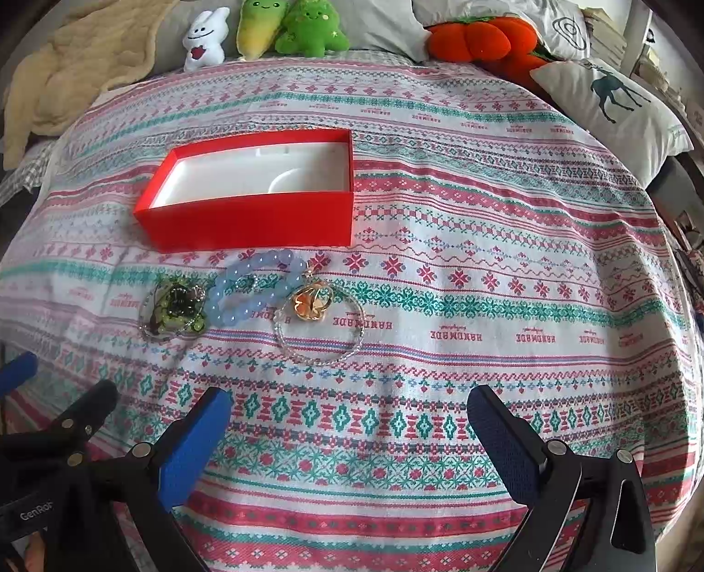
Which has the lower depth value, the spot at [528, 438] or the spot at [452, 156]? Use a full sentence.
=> Of the spot at [528, 438] and the spot at [452, 156], the camera is closer to the spot at [528, 438].
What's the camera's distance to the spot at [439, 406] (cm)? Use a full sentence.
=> The depth of the spot at [439, 406] is 17 centimetres.
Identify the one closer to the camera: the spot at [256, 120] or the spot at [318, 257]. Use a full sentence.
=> In this photo, of the spot at [256, 120] and the spot at [318, 257], the one closer to the camera is the spot at [318, 257].
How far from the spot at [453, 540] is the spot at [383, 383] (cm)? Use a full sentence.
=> The Euclidean distance from the spot at [383, 383] to the spot at [453, 540] measures 12 centimetres.
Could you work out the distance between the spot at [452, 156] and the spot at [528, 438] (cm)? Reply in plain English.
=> Straight-line distance, the spot at [452, 156] to the spot at [528, 438]: 33 centimetres.
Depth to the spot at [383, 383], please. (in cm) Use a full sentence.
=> From where the picture was taken, the spot at [383, 383] is about 17 centimetres away.
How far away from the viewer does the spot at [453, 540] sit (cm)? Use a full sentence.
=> The spot at [453, 540] has a depth from the camera of 11 centimetres.
